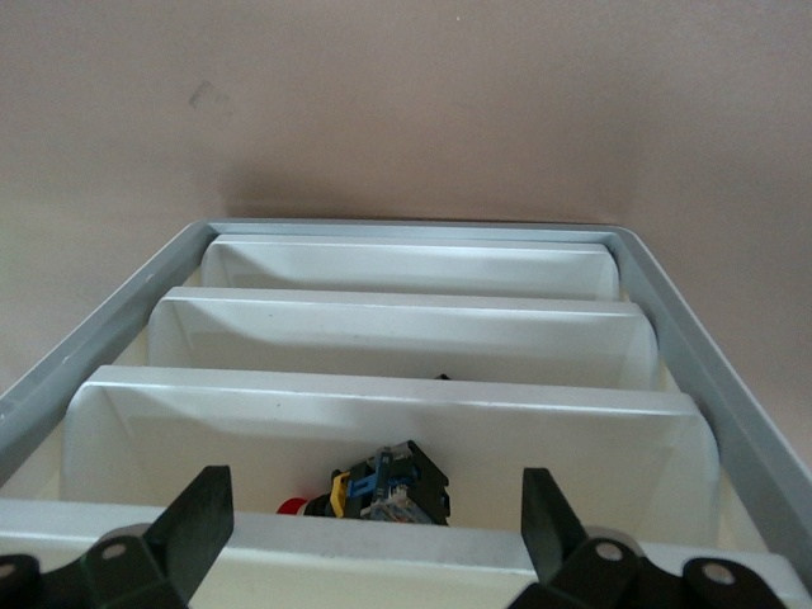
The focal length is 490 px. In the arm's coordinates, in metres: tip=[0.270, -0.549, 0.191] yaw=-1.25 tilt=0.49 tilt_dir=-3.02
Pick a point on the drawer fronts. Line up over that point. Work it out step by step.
Drawer fronts: pixel (420, 324)
Going straight down, the gripper lands at: (379, 495)
Error right in the picture ≈ 0.004 m
Error up in the picture ≈ -0.008 m, ignoring height (the point only appears above the landing spot because of the viewpoint)
Picture right, in the arm's axes = (cos(yaw), sin(yaw)) = (cos(-1.25), sin(-1.25)) = (0.315, -0.949)
Picture up, in the arm's axes = (-sin(yaw), cos(yaw)) = (0.949, 0.315)
Move = error right × picture right + error up × picture up = 0.004 × (0.315, -0.949) + (-0.008) × (0.949, 0.315) = (-0.006, -0.006) m
New position = tip + move = (0.270, -0.549) + (-0.006, -0.006) = (0.264, -0.555) m
Length of the move = √((-0.006)² + (-0.006)²) = 0.008 m
Already lined up (within 0.02 m)? 0.008 < 0.02, so yes
